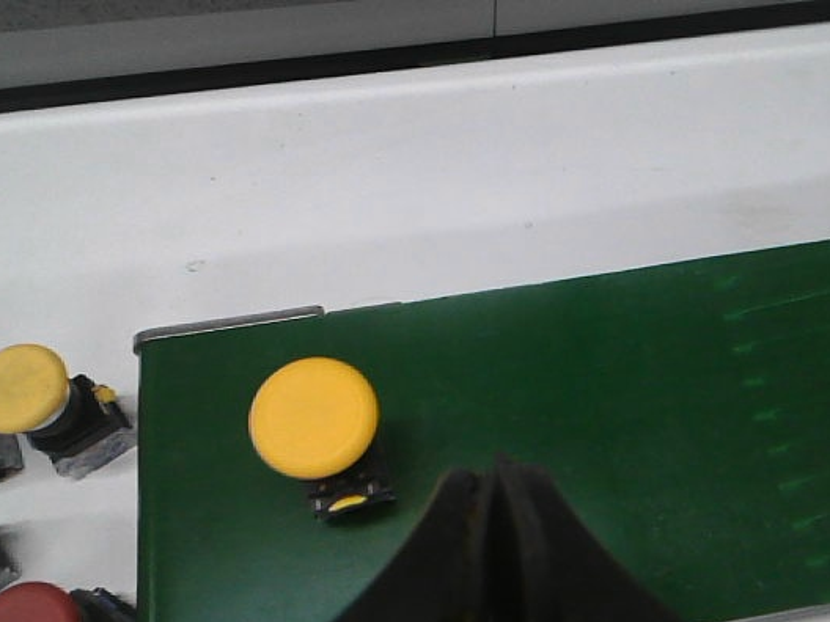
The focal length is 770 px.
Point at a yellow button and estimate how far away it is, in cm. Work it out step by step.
Location: (315, 412)
Edges: (249, 417), (378, 417)
Apparent span = 378 - 249 = 129 px
Actual span ~ 4.4 cm
Depth = focal length * actual span / apparent span = 770 * 4.4 / 129 = 26.3 cm
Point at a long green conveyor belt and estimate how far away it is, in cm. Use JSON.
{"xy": [716, 407], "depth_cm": 31.5}
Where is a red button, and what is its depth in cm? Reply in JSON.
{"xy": [32, 621], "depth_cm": 27.6}
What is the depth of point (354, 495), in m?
0.28
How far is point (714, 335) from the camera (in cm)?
32.8
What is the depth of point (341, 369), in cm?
27.4
